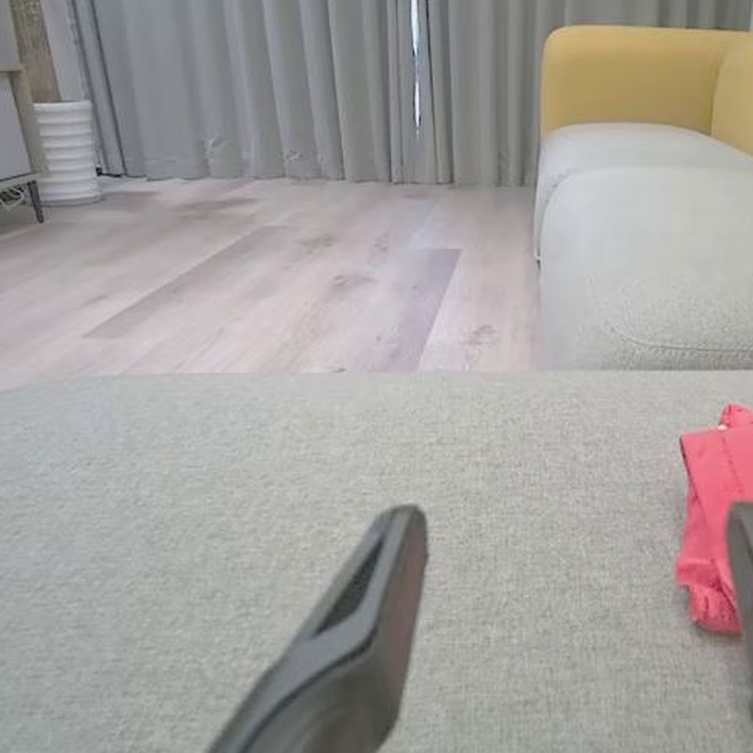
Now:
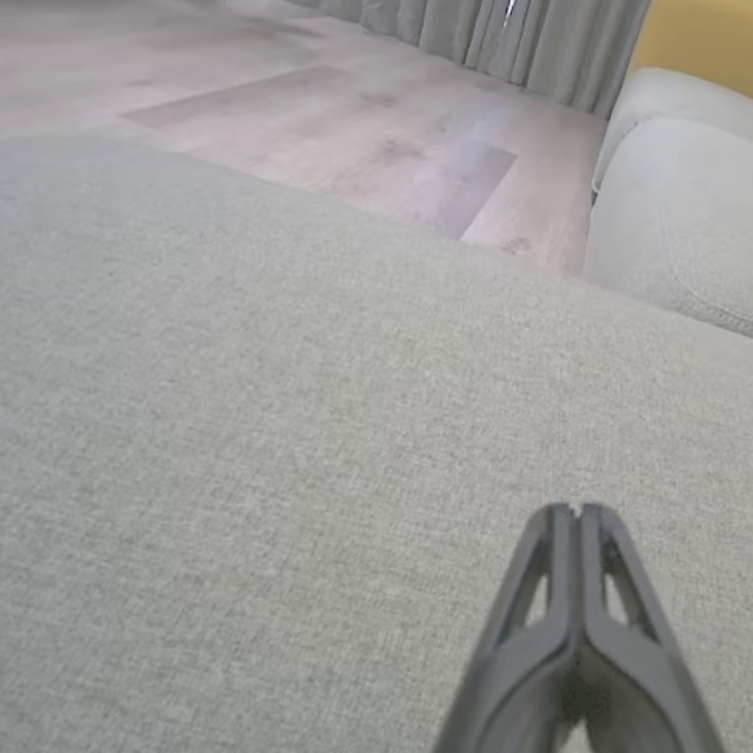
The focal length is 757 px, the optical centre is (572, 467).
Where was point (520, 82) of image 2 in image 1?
[448, 180]
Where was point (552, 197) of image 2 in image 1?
[504, 277]
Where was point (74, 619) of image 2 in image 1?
out of view
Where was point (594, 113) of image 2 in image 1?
[525, 185]
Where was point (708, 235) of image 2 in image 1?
[635, 277]
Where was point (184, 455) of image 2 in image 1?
[91, 703]
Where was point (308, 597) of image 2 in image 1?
out of view
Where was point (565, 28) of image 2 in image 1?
[472, 118]
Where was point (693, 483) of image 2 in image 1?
[623, 558]
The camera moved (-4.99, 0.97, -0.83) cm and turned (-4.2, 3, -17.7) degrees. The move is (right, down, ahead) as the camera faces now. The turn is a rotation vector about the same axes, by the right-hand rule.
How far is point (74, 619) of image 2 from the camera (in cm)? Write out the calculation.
Match in image 1: out of view, so can't triangulate
Depth by eye: about 17.2 cm
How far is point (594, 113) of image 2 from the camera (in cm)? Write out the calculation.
Match in image 1: (525, 185)
Lens distortion: small
Without the rotation = (525, 185) rotated by (4.2, -3, 17.7) degrees = (583, 113)
Disparity in x = 583 - 594 = -11 px
Pixels from centre = 583 - 572 = 11 px
Depth = (focal length * move right - pixels from centre * move ahead) / disparity = (757 * (-4.99) - 11 * (-0.83)) / (-11) = (-3777.43 - (-9.13)) / (-11) = -3768.3 / (-11) = 342.6 cm
